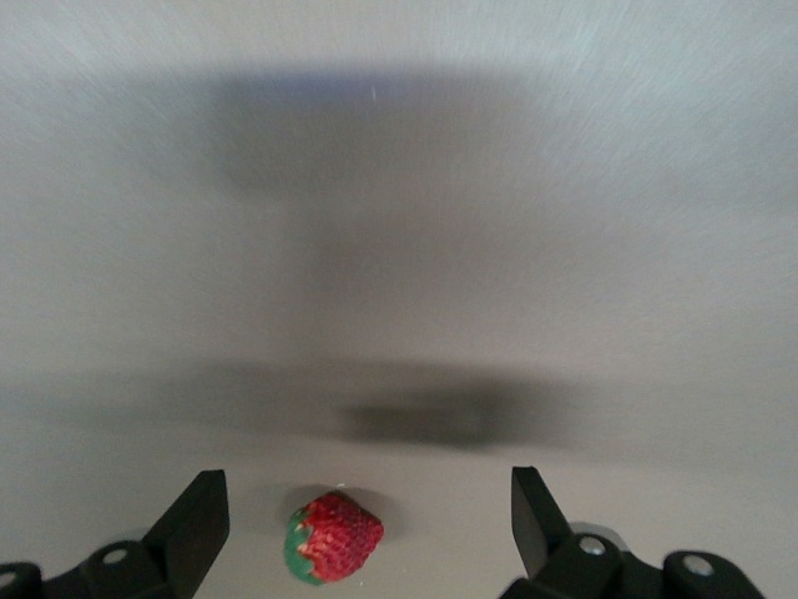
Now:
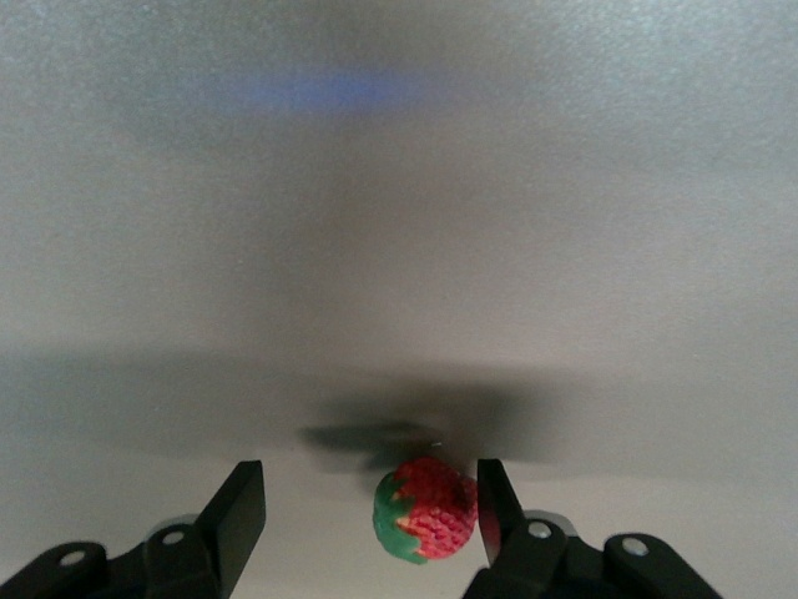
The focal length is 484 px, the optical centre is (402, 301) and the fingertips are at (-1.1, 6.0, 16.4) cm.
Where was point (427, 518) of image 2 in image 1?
[321, 545]
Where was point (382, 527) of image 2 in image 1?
[286, 551]
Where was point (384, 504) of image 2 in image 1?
[290, 533]
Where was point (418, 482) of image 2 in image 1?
[318, 516]
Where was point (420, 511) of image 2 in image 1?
[316, 539]
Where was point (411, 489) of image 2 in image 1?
[312, 521]
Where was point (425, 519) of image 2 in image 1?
[320, 546]
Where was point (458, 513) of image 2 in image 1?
[348, 541]
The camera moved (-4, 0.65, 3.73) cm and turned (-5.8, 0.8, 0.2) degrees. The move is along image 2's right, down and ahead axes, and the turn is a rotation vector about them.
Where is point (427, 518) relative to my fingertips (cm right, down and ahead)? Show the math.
Same point in image 1: (321, 545)
Lens distortion: small
Corrected for the turn = (321, 545) rotated by (5.8, -0.8, -0.2) degrees = (318, 487)
Parallax in x = 318 - 427 = -109 px
Pixels from centre = 318 - 402 = -84 px
Depth = (focal length × move right - pixels from centre × move ahead) / parallax = (484 × (-4) - (-84) × 3.73) / (-109) = (-1936 - (-313.32)) / (-109) = -1622.68 / (-109) = 14.9 cm
Right of the camera = (x - centre x) × depth / focal length = (427 - 402) × 14.9 / 484 = 0.8 cm
Down from the camera = (y - centre y) × depth / focal length = (518 - 301) × 14.9 / 484 = 6.7 cm
From the fingertips = (right, down, depth) - fingertips = (0.8, 6.7, 14.9) - (-1.1, 6.0, 16.4) = (1.9, 0.7, -1.5) cm
Would closing now pinch that exact spot? yes
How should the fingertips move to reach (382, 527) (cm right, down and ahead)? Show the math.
Same point in image 1: (286, 551)
Lens distortion: small
Corrected for the turn = (286, 551) rotated by (5.8, -0.8, -0.2) degrees = (285, 493)
Parallax in x = 285 - 382 = -97 px
Pixels from centre = 285 - 402 = -117 px
Depth = (focal length × move right - pixels from centre × move ahead) / parallax = (484 × (-4) - (-117) × 3.73) / (-97) = (-1936 - (-436.41)) / (-97) = -1499.59 / (-97) = 15.5 cm
Right of the camera = (x - centre x) × depth / focal length = (382 - 402) × 15.5 / 484 = -0.6 cm
Down from the camera = (y - centre y) × depth / focal length = (527 - 301) × 15.5 / 484 = 7.2 cm
From the fingertips = (right, down, depth) - fingertips = (-0.6, 7.2, 15.5) - (-1.1, 6.0, 16.4) = (0.5, 1.2, -0.9) cm
Would closing now pinch that exact spot? maybe
